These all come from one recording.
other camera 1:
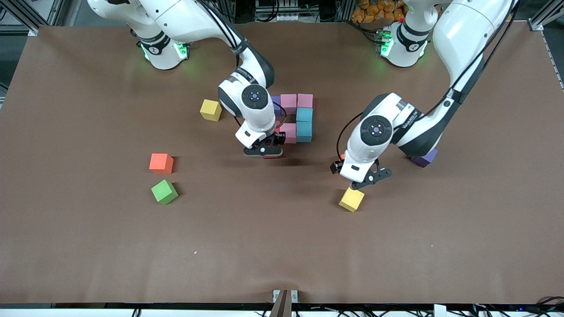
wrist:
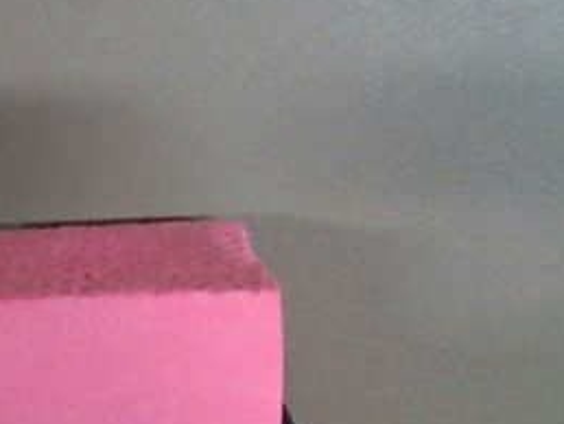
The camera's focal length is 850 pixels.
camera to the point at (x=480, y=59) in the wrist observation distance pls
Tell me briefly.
That's 20.1cm.
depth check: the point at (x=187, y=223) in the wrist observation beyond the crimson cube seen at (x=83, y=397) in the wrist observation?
yep
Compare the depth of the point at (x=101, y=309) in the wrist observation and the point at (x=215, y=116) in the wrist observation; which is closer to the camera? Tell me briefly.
The point at (x=101, y=309) in the wrist observation is closer to the camera.
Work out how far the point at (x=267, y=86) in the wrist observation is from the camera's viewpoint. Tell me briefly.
19.6cm, roughly.
